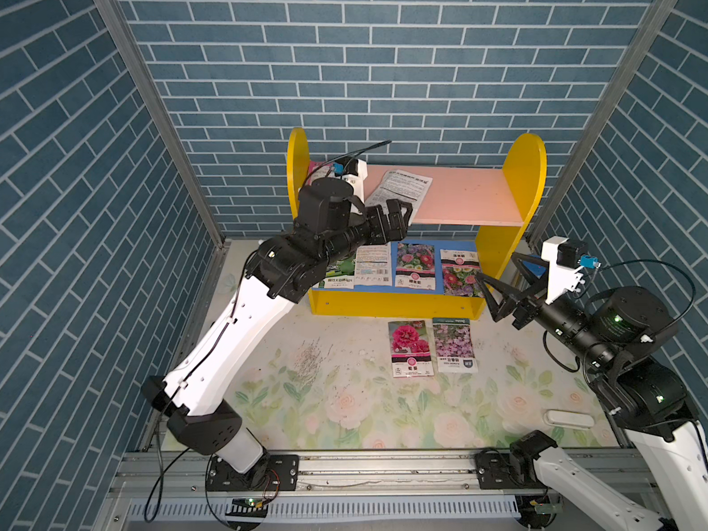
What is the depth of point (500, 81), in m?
0.85
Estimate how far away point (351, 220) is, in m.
0.52
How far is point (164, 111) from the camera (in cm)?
89.2
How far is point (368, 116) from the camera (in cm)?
91.4
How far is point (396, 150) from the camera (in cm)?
99.0
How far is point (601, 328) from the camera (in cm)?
41.2
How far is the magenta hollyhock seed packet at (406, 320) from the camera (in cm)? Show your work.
Edges: (387, 321), (424, 319)
Physical size ≈ 11.2 cm
Size in the image = sqrt((424 - 387)^2 + (321 - 319)^2) = 37 px
Focal length ≈ 330 px
Depth = focal length * physical size / size in the image = 330 * 11.2 / 37 = 99.9 cm
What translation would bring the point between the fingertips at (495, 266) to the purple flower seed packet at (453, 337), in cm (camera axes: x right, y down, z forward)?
3.6, 20.5, 40.2
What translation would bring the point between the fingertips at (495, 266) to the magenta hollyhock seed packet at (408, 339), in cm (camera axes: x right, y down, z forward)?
-9.2, 21.4, 41.1
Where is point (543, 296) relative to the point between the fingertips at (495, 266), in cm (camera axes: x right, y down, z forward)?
3.3, 4.4, -8.8
